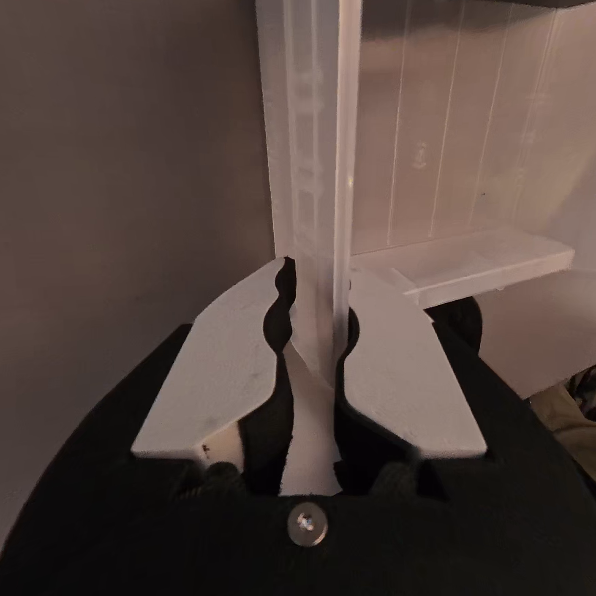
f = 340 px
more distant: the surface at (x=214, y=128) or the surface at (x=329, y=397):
surface at (x=329, y=397)
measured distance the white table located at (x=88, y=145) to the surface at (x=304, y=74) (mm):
96
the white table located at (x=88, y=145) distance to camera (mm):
140
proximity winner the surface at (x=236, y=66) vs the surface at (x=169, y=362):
surface at (x=169, y=362)
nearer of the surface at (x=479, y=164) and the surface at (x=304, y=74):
surface at (x=304, y=74)
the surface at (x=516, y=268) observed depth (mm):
191
